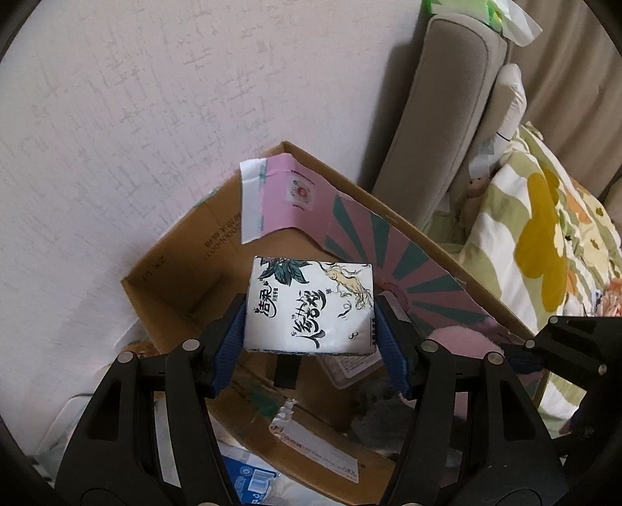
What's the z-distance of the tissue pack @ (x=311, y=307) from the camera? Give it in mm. About 111 mm from the camera.
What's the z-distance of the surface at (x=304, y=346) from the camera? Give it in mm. About 103 mm from the camera.
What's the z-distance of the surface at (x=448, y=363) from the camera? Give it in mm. About 67 mm from the camera.
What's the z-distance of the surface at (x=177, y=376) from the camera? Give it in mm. About 63 mm from the camera.
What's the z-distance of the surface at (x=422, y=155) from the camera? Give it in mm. About 273 mm from the camera.
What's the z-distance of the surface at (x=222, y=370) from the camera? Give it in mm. About 78 mm from the camera.
